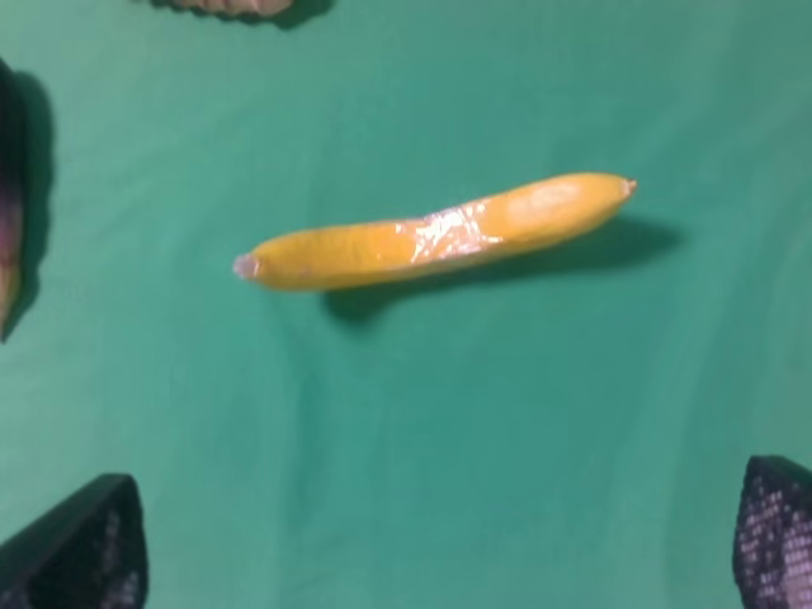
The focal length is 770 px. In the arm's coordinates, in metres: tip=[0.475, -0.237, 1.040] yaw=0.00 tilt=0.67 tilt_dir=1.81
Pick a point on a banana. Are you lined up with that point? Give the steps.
Banana: pixel (539, 215)
Going straight down, the gripper lands at: (494, 500)
Error right in the picture ~ 0.027 m
Error up in the picture ~ 0.129 m
Picture right, in the arm's axes = (cos(yaw), sin(yaw)) = (cos(0.00), sin(0.00)) = (1.000, 0.000)
Picture up, in the arm's axes = (-sin(yaw), cos(yaw)) = (0.000, 1.000)
Move = error right * picture right + error up * picture up = 0.027 * (1.000, 0.000) + 0.129 * (0.000, 1.000) = (0.027, 0.129) m
Target = tip + move = (0.475, -0.237) + (0.027, 0.129) = (0.502, -0.108) m
Length of the move = sqrt(0.027**2 + 0.129**2) = 0.132 m
Lined up (within 0.02 m)? 0.132 >= 0.02, so no
